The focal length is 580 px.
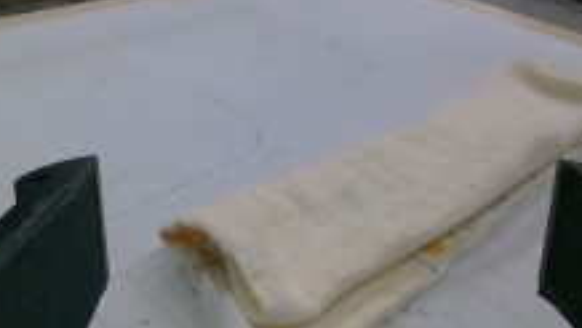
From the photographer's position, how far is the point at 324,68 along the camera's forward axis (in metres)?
0.407

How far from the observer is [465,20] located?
536 mm

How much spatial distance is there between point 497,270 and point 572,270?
0.528 ft

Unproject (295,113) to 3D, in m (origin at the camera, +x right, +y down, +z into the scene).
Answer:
(0.002, -0.030, 0.347)

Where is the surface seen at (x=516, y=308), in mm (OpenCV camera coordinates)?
(88, 57, 231)

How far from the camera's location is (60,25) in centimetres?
42.5

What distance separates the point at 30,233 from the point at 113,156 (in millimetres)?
223

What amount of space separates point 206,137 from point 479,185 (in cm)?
14.1

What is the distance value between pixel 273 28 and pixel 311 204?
253 mm

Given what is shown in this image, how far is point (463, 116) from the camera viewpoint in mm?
323

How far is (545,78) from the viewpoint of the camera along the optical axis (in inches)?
14.58

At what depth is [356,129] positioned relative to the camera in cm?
33.8

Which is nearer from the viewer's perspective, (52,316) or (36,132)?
(52,316)

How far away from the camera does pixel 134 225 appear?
0.246 metres

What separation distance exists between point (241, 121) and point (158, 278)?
0.132m

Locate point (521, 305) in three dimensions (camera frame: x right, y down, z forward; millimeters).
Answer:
(91, 56, 232)

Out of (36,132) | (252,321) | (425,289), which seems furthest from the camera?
(36,132)

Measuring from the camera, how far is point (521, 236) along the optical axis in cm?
27.0

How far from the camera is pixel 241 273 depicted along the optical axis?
0.631 ft

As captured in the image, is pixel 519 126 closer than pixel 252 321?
No

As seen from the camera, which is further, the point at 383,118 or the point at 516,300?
the point at 383,118

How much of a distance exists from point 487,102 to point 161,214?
0.202 m

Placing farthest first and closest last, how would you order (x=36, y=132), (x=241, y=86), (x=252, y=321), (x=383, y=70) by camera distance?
(x=383, y=70) → (x=241, y=86) → (x=36, y=132) → (x=252, y=321)
